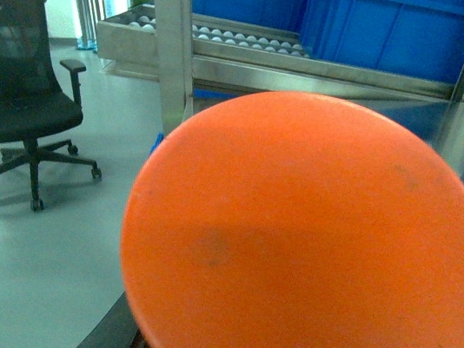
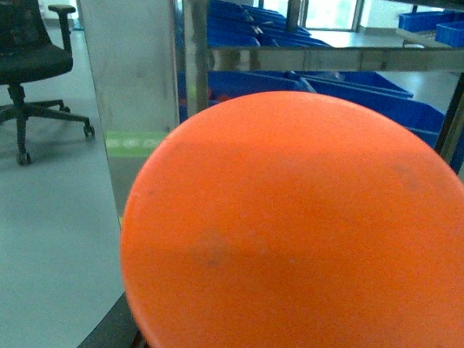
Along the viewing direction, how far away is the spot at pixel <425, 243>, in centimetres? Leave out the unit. 6.5
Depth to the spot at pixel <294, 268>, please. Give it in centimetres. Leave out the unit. 6.3
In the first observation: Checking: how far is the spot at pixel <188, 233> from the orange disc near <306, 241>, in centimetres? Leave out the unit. 2.1
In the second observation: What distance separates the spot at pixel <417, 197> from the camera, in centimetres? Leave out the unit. 6.8
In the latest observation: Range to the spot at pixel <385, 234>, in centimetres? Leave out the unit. 6.5
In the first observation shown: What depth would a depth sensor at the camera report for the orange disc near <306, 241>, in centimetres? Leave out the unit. 6.2
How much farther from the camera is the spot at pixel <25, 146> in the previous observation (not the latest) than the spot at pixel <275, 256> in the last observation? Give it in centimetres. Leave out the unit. 165.2
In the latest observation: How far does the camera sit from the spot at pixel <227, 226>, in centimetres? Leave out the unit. 6.6
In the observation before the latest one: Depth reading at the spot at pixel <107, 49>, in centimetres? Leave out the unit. 70.5
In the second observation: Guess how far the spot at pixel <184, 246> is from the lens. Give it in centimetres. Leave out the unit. 6.5
